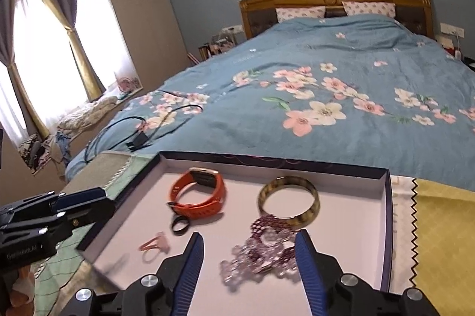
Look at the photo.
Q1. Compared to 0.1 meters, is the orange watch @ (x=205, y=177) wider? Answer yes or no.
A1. no

